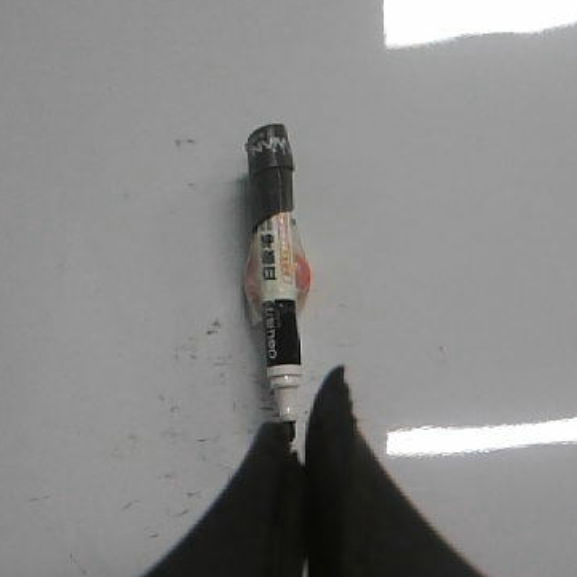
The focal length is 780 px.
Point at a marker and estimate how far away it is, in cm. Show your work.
Pixel: (275, 285)
Edge pixels: (277, 123), (277, 409)
Size in pixels = 409 - 123 = 286 px
Actual size: about 12.4 cm
Depth = focal length * actual size / size in pixels = 780 * 12.4 / 286 = 33.8 cm
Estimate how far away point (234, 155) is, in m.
0.369
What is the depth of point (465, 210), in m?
0.359
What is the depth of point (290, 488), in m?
0.108
